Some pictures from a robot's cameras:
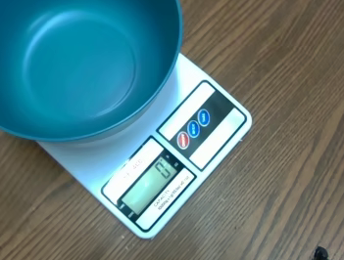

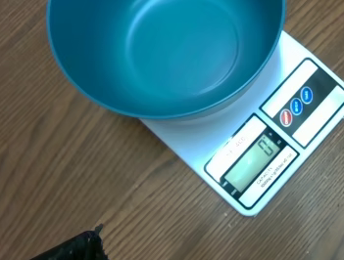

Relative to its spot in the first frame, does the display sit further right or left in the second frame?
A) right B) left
A
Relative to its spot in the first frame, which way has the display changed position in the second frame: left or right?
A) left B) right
B
